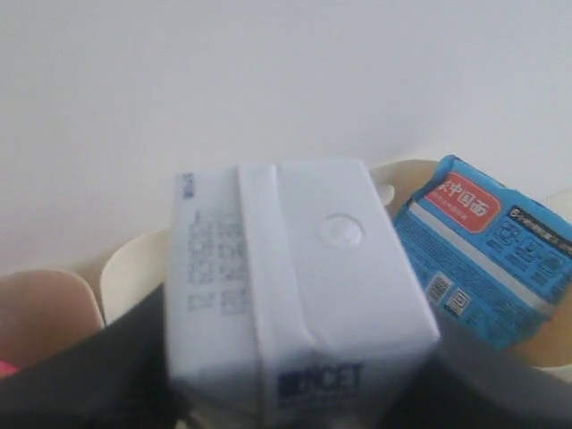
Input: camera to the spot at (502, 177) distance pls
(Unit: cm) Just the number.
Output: 57.0
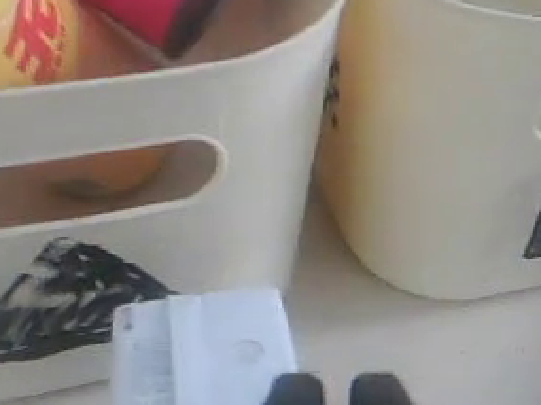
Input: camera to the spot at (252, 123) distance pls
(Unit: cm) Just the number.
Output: 26.7
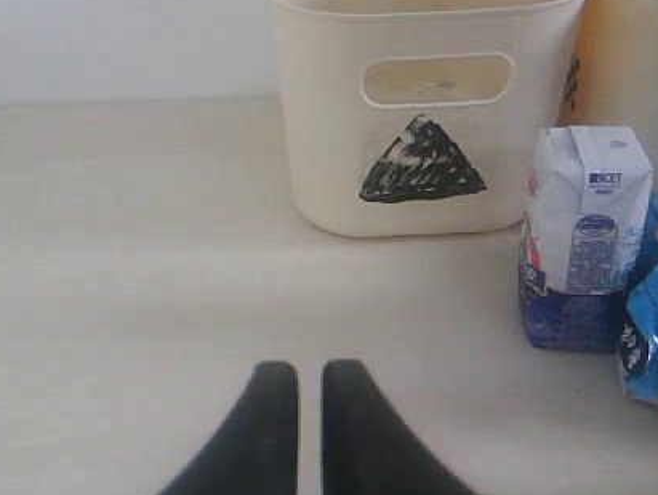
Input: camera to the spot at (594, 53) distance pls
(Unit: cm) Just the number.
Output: 45.8
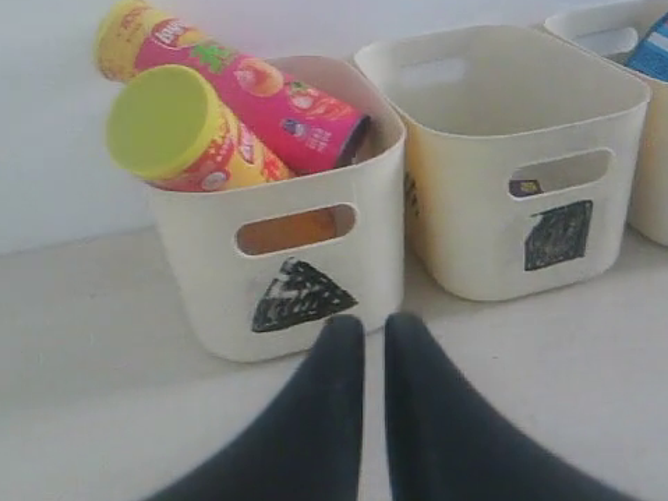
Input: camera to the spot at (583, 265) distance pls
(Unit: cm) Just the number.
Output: 51.0
